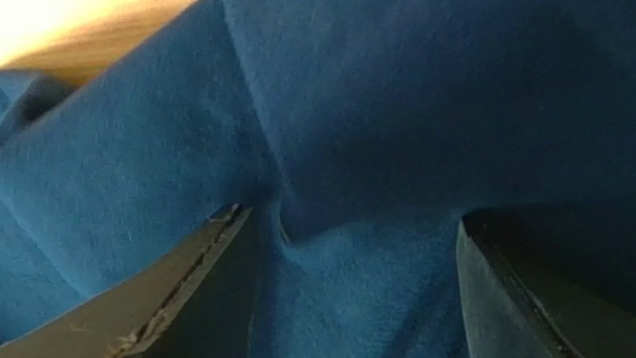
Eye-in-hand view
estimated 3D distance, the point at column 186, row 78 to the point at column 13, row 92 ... 7.0 cm
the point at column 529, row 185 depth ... 12.3 cm
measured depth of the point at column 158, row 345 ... 8.6 cm
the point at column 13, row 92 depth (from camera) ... 19.9 cm
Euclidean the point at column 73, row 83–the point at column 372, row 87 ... 9.9 cm
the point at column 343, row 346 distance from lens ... 16.9 cm
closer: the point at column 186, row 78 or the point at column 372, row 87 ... the point at column 372, row 87
